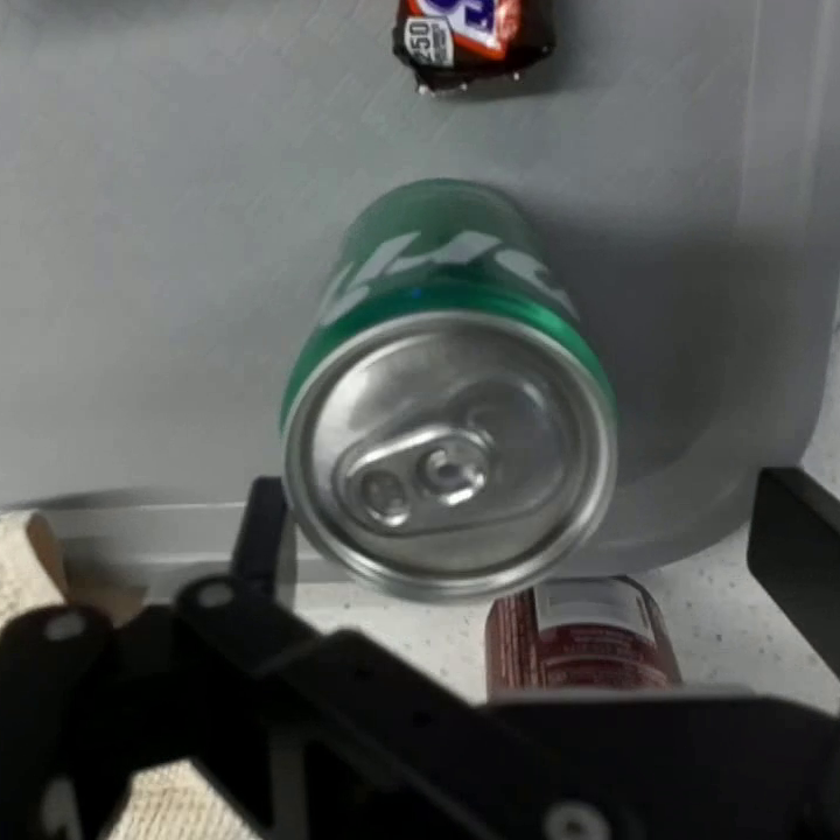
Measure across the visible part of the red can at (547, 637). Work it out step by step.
Physical span ≈ 5.3 cm
Edges: (484, 641), (665, 632)
Span in pixels = √((665 − 484)² + (641 − 632)²) = 181 px
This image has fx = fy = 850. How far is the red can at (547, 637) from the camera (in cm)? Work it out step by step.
Distance from the camera = focal length × physical span / span in pixels = 850 × 5.3 / 181 = 24.9 cm
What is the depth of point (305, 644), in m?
0.098
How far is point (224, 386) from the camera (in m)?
0.253
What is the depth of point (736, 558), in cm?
26.4
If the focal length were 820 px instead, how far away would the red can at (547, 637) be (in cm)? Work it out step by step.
Distance from the camera = focal length × physical span / span in pixels = 820 × 5.3 / 181 = 24.0 cm
